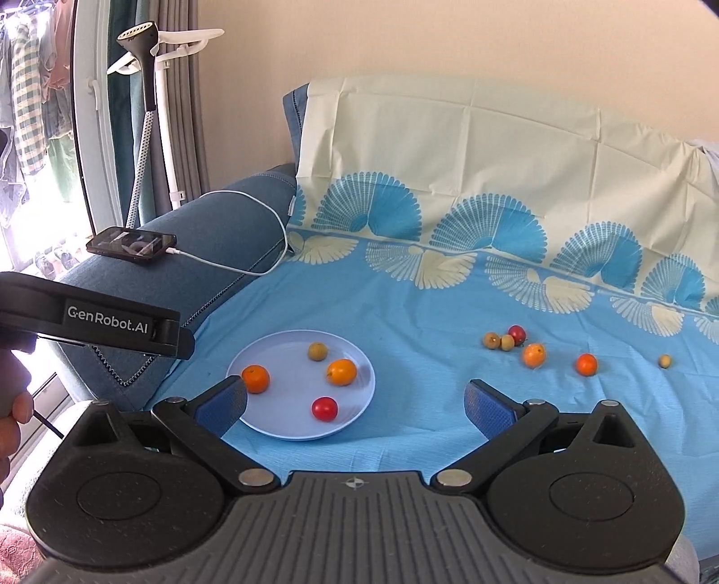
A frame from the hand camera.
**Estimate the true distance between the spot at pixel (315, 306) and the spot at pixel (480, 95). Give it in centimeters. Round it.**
57 cm

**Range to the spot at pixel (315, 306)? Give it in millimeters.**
584 mm

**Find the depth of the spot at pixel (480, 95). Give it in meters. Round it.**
0.60 m

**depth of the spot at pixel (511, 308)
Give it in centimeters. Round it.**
59 cm

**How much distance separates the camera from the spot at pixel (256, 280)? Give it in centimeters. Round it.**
63 cm

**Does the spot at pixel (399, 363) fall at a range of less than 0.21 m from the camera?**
no

